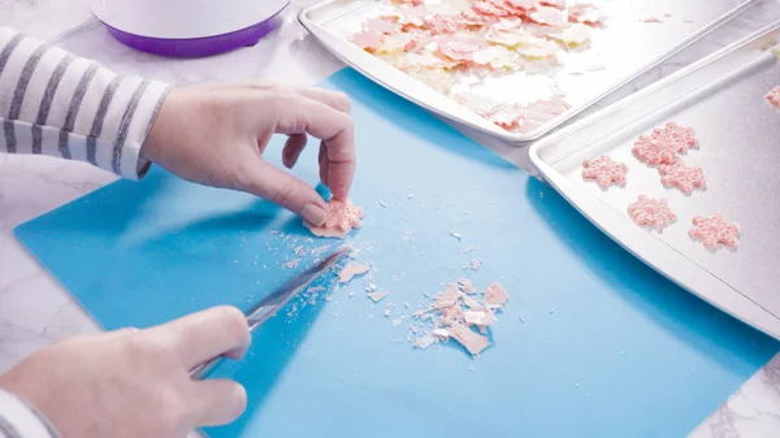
For my depth test, please say which of the knife and the purple appliance base is the farther object. Answer in JSON. -> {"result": "purple appliance base"}
The purple appliance base at (198, 42) to the knife at (274, 304), how far (centimetres)? Answer in JSON. -> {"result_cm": 28.4}
